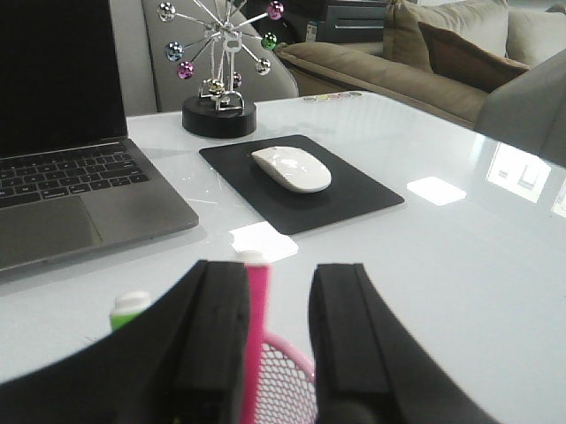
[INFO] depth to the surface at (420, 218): 0.45 m
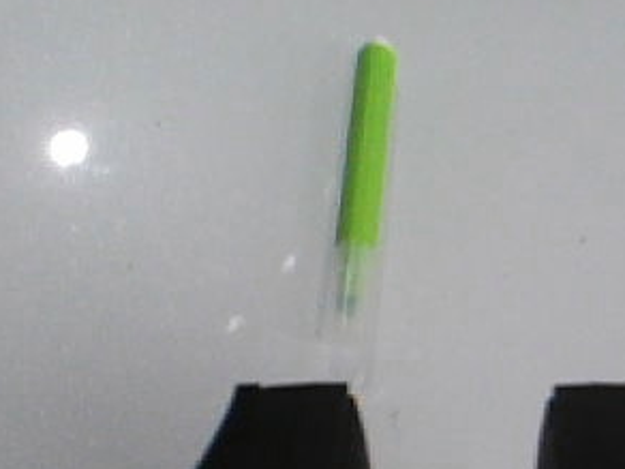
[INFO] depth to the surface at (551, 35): 0.45 m
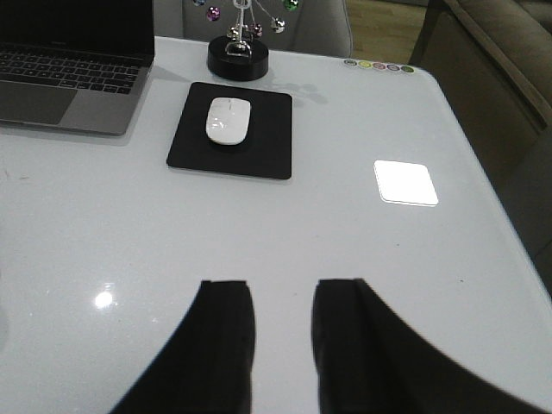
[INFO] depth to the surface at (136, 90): 0.64 m
